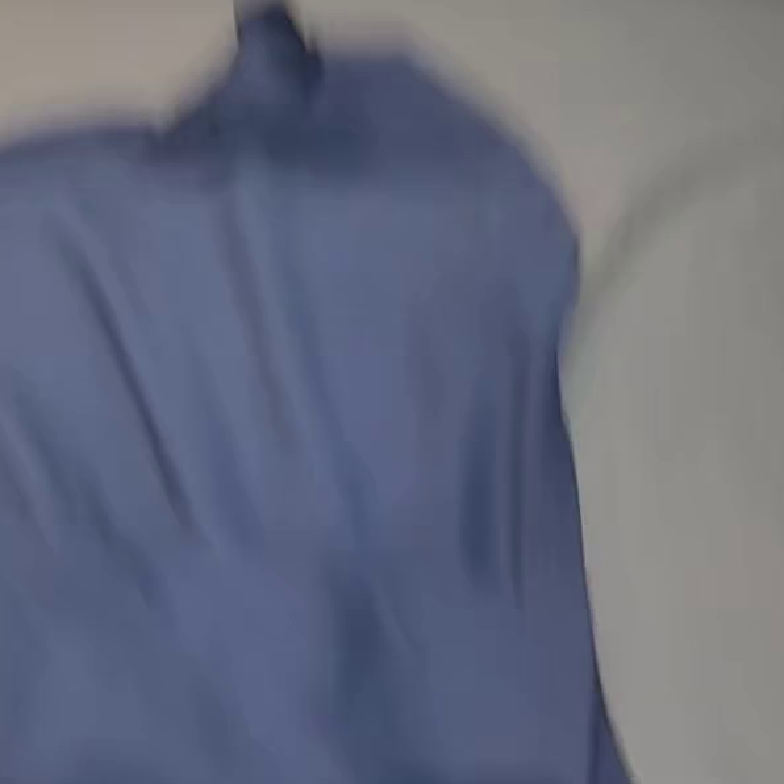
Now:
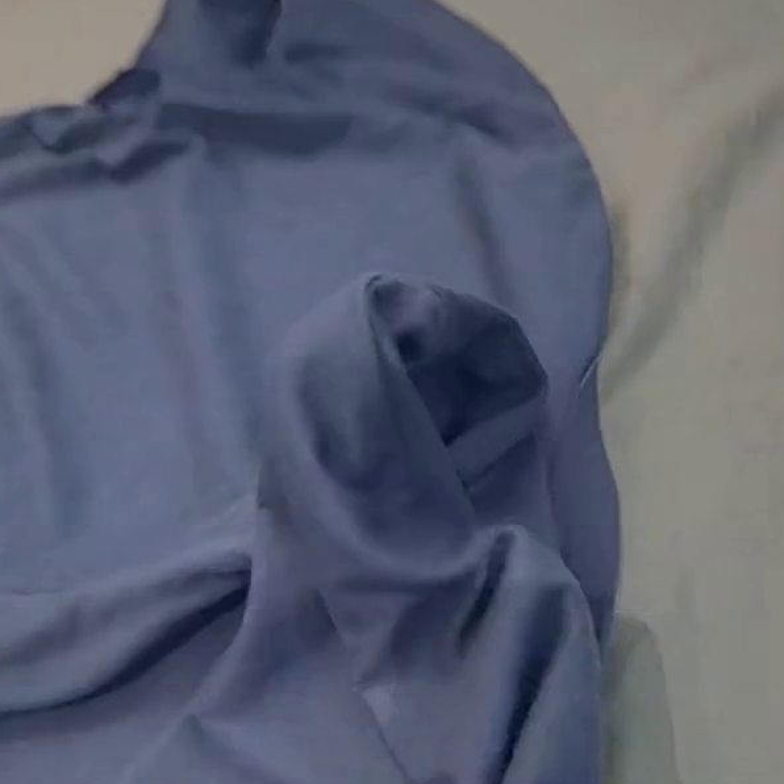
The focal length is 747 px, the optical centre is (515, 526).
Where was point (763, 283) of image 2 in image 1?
[687, 285]
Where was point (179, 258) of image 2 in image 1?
[246, 245]
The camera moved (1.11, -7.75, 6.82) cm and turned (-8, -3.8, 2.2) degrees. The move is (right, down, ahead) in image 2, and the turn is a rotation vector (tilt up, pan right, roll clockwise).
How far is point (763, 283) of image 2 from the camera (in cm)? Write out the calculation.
Same point in image 1: (687, 285)
Lens distortion: too large to triangulate
Depth ≈ 24.2 cm
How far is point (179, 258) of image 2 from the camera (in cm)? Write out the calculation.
Same point in image 1: (246, 245)
Lens distortion: too large to triangulate
Depth ≈ 25.4 cm
